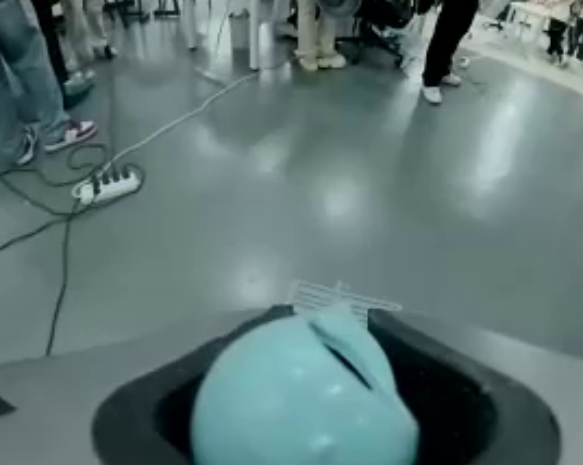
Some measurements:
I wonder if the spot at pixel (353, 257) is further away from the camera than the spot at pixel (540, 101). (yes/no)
no
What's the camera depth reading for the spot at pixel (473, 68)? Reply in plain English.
2.43 m or so.
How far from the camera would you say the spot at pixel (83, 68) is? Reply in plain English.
Close to 2.13 m.
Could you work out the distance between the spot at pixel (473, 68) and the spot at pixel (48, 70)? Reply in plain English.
They're about 3.16 m apart.
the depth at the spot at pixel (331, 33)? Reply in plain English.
I'd say 1.93 m.
